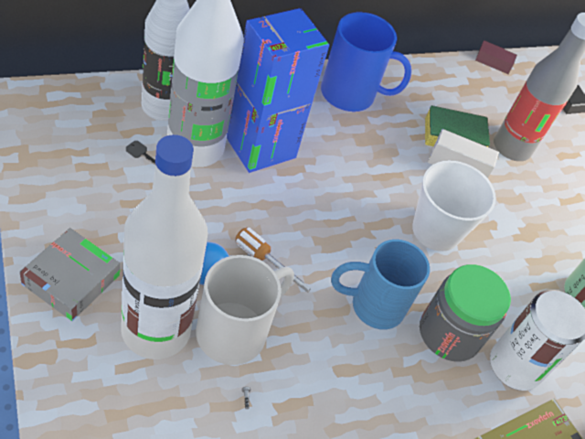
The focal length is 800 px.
camera-to-jar @ x=464, y=313 distance:
854 millimeters
closer: the mug @ x=379, y=294 or the key @ x=139, y=151:
the mug
the box @ x=275, y=88 depth value:
925 millimeters
